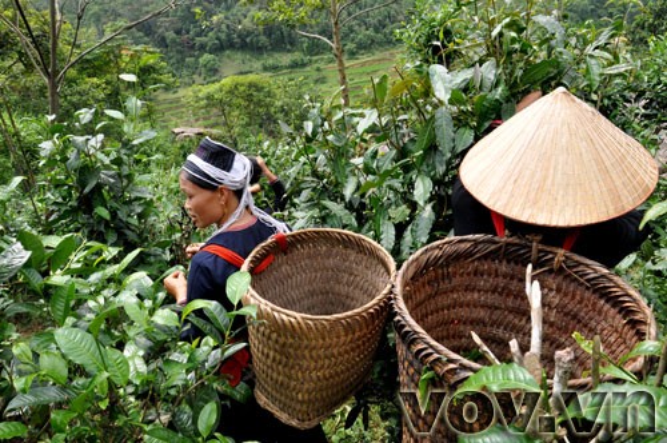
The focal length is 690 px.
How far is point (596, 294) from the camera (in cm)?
151.4
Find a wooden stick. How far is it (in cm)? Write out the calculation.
Pixel: (535, 318)
Opposite edges: (535, 280), (538, 355)
Span in pixels = sqrt((538 - 535)**2 + (355 - 280)**2) = 75 px
Physical span ~ 12.7 cm
Distance from the camera = focal length * physical span / span in pixels = 690 * 12.7 / 75 = 116.8 cm
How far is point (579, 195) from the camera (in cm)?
146.9
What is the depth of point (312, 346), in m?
1.467
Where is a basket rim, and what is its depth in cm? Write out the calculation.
Pixel: (452, 356)
Opposite edges: (394, 319), (636, 292)
Span in pixels = sqrt((636 - 394)**2 + (319 - 292)**2) = 244 px
Physical span ~ 45.9 cm
Distance from the camera = focal length * physical span / span in pixels = 690 * 45.9 / 244 = 129.8 cm
